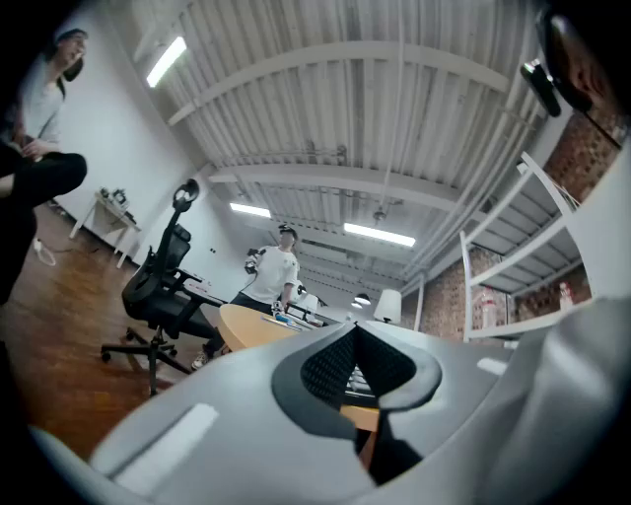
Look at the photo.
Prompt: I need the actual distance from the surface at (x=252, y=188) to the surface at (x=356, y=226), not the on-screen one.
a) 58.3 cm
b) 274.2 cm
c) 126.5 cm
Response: b

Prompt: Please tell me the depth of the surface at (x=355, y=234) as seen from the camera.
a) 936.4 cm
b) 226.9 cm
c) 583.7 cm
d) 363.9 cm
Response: d

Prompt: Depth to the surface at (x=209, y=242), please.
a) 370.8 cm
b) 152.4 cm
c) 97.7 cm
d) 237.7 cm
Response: a

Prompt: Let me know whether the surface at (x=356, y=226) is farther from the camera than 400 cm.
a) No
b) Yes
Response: a

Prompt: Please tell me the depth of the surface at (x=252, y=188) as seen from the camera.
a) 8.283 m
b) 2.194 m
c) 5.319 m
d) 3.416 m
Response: d

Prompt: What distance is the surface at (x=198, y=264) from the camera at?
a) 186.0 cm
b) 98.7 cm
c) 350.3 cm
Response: c

